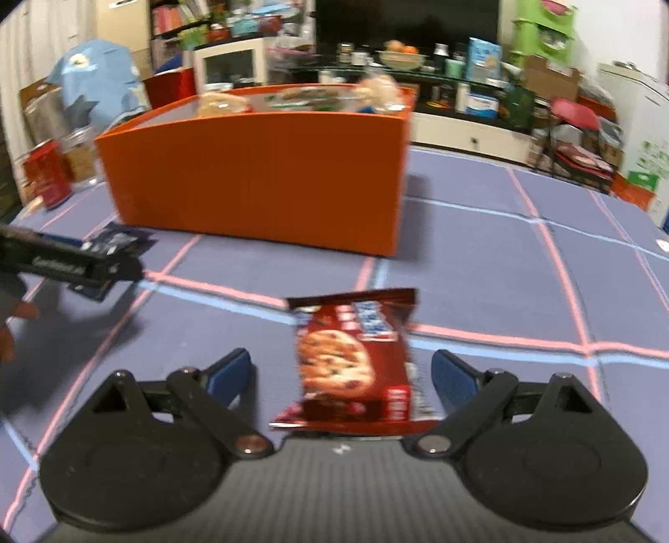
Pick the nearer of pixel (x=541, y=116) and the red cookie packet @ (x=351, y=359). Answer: The red cookie packet @ (x=351, y=359), by the look of it.
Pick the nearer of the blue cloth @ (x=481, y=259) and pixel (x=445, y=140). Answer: The blue cloth @ (x=481, y=259), by the look of it.
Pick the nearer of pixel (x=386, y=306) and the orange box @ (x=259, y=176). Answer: Pixel (x=386, y=306), by the look of it.
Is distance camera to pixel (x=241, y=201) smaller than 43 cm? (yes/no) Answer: Yes.
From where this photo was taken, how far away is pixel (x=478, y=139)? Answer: I'd say 125.8 cm.
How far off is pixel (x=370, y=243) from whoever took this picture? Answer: Somewhere near 21.8 cm.
